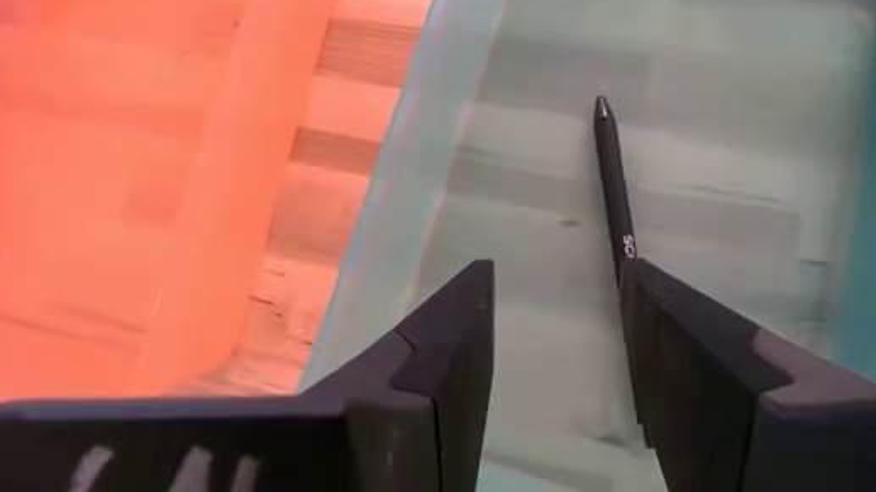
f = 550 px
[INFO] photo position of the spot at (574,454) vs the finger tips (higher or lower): Lower.
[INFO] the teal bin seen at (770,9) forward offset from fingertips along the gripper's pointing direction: 6.8 inches.
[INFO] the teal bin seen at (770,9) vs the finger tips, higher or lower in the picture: Higher.
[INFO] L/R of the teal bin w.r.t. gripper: Right.
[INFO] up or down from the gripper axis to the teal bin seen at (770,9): Up.
